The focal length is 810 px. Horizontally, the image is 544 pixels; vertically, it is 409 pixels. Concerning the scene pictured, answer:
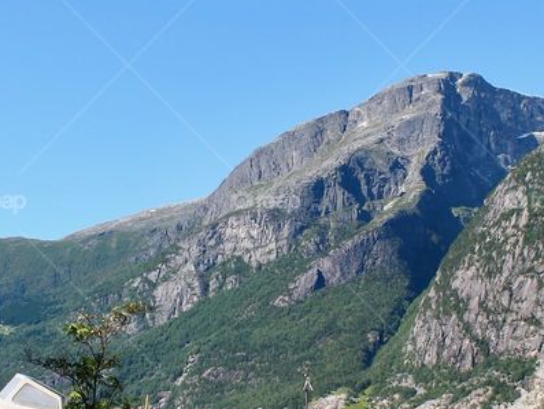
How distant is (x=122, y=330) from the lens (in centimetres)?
1500

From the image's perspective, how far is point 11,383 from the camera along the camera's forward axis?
29.3 metres

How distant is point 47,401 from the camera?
2893cm

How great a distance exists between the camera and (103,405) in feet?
43.2

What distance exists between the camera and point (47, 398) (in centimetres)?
2893
